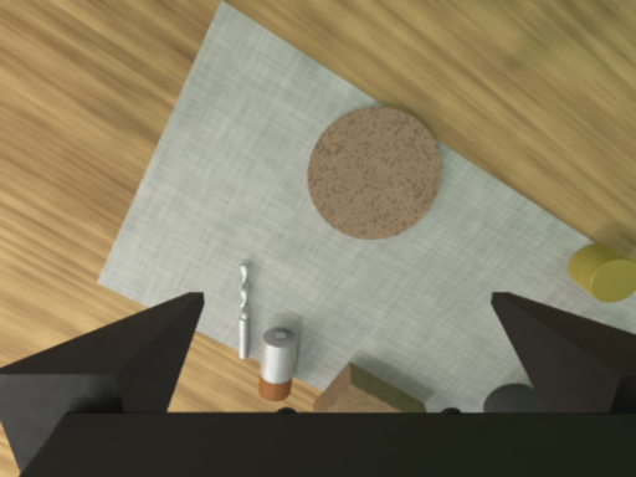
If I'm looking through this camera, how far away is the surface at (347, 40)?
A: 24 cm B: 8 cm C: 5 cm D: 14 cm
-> A: 24 cm
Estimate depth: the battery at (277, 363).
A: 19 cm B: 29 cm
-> B: 29 cm
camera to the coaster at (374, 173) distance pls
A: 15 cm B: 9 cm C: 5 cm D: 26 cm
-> D: 26 cm
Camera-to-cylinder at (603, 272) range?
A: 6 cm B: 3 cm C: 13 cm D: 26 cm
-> D: 26 cm
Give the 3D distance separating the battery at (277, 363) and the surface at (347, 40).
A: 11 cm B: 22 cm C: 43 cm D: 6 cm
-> B: 22 cm
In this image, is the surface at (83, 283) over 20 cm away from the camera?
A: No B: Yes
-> B: Yes
